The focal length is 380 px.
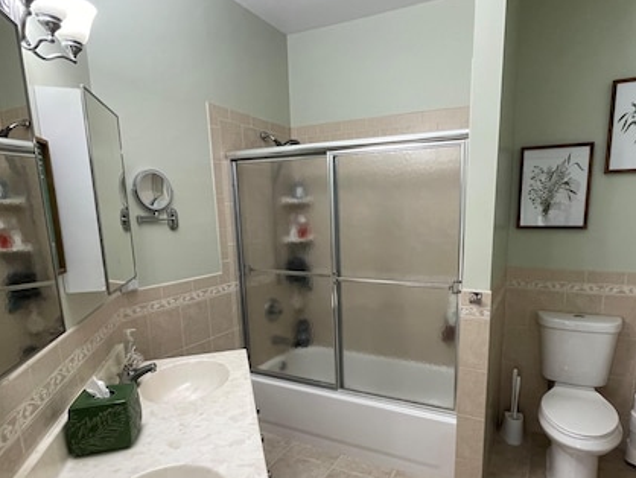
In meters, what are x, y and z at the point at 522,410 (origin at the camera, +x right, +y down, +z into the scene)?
(1.28, 1.07, 2.08)

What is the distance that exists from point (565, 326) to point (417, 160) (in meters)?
1.17

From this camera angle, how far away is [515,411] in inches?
78.9

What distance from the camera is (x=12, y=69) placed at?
3.47ft

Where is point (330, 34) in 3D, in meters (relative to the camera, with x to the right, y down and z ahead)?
(0.13, -1.35, 2.77)

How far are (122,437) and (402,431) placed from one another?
1319 mm

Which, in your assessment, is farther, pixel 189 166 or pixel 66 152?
pixel 189 166

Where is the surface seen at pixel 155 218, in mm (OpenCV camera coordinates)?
(-766, -75, 1987)

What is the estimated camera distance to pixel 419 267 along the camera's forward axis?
6.63 feet

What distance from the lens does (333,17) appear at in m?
2.66

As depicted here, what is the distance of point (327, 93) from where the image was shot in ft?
9.18

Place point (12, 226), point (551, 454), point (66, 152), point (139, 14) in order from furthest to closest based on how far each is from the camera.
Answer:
point (139, 14) > point (551, 454) > point (66, 152) > point (12, 226)

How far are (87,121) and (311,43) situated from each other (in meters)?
1.87

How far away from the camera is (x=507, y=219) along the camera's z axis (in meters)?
1.98

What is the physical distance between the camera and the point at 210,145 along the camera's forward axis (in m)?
2.30

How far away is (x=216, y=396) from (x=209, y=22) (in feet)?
6.63

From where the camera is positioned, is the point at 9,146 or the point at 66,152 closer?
the point at 9,146

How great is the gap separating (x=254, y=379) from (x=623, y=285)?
2203mm

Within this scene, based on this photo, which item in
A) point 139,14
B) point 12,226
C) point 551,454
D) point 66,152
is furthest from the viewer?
point 139,14

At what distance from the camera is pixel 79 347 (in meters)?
1.34

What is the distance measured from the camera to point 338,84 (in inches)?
108

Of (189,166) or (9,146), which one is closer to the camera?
(9,146)

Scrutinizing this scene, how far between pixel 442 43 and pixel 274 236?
156cm
